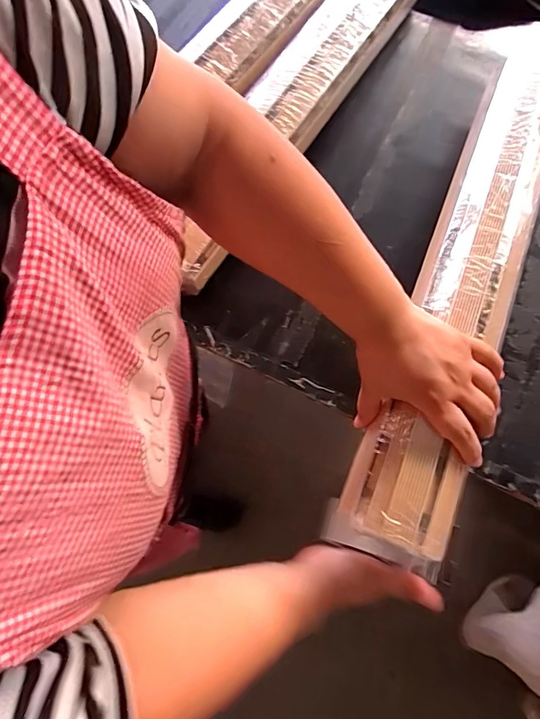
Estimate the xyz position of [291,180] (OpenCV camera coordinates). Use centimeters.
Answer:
(1.6, -13.7, 31.3)

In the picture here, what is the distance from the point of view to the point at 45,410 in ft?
0.672

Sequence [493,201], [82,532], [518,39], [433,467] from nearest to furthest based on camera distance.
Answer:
[82,532]
[433,467]
[493,201]
[518,39]

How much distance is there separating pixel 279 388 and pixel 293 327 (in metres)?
0.737

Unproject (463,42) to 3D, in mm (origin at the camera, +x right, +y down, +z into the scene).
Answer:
(303, -497, 623)

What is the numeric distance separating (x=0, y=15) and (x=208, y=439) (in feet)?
3.739

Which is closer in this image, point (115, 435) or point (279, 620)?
point (115, 435)

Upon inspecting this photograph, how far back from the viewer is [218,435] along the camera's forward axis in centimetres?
125.1

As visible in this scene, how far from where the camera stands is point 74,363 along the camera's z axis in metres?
0.213

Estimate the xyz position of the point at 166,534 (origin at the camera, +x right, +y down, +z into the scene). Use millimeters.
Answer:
(-170, 285, 737)

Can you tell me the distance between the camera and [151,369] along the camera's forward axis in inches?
11.21

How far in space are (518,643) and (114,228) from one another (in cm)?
112.8

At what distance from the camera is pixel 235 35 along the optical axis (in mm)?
497

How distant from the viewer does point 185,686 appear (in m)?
0.341

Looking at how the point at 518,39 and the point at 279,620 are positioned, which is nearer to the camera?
the point at 279,620

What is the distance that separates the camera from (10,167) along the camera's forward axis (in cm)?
18.2

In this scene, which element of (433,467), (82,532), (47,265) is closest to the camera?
(47,265)

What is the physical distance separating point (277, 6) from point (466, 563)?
135.8 centimetres

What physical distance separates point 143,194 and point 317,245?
0.144 m

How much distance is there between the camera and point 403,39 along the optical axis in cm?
62.0

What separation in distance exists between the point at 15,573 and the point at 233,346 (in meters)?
0.322

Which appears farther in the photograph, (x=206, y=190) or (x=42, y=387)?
(x=206, y=190)

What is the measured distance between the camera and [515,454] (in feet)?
1.536
